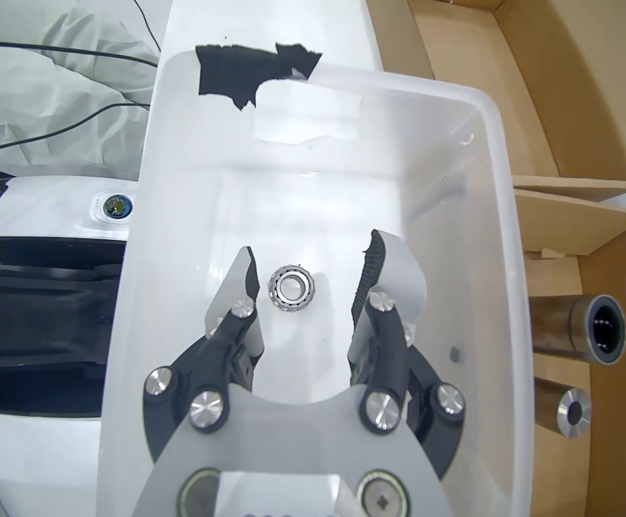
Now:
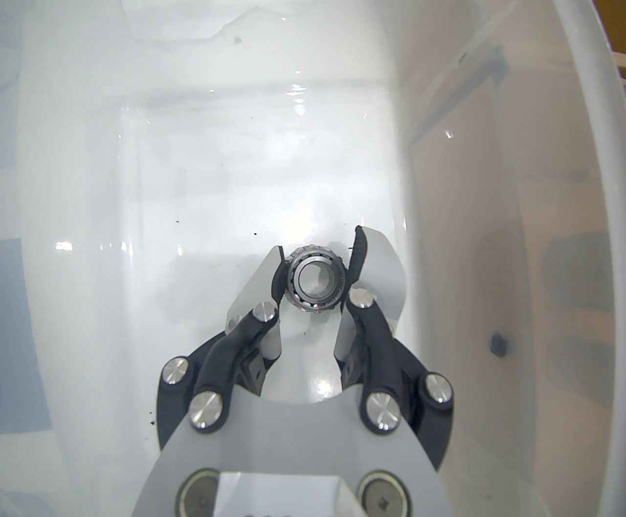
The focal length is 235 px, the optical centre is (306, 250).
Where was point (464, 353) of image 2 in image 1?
[435, 364]
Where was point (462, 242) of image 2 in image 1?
[436, 287]
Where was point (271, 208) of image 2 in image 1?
[312, 250]
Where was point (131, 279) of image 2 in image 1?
[209, 284]
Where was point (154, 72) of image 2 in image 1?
[252, 154]
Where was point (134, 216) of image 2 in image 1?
[219, 242]
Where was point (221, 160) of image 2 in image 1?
[283, 213]
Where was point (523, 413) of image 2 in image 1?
[468, 399]
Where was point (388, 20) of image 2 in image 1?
[402, 149]
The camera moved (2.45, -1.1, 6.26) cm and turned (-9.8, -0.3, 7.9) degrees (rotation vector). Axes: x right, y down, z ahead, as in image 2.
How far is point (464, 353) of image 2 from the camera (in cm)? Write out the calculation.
Match in image 1: (435, 364)
Lens distortion: too large to triangulate
Depth ~ 11.0 cm
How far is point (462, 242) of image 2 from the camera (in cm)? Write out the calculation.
Match in image 1: (436, 287)
Lens distortion: small
With the camera's turn undone = (436, 287) rotated by (9.8, 0.3, -7.9) degrees = (438, 228)
Shift in x = 438 - 462 = -24 px
Pixels from centre = 438 - 306 = 132 px
Depth = (focal length * move right - pixels from centre * move ahead) / shift = (235 * 2.45 - 132 * 6.26) / (-24) = (575.75 - 826.32) / (-24) = -250.57 / (-24) = 10.4 cm
